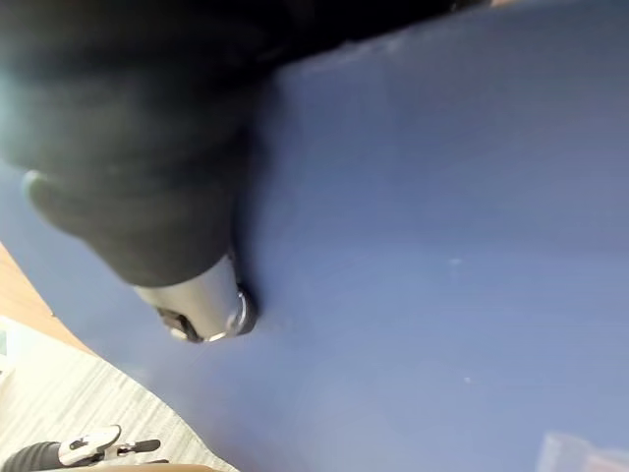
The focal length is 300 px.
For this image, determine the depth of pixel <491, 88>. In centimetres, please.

I'd say 5.1 centimeters.

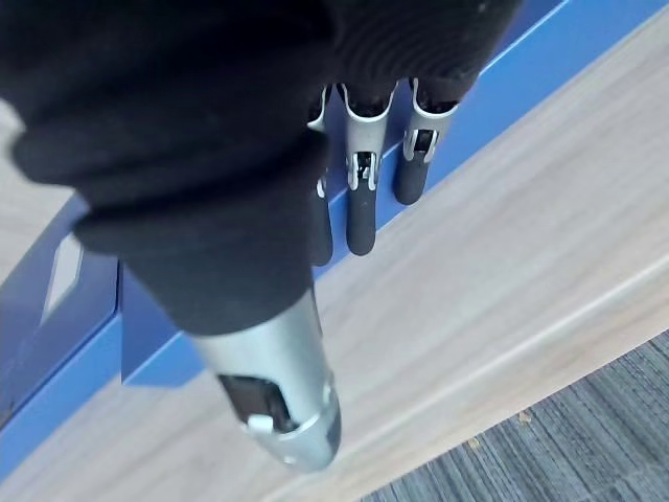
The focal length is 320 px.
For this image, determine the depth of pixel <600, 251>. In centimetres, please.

I'd say 11.3 centimeters.

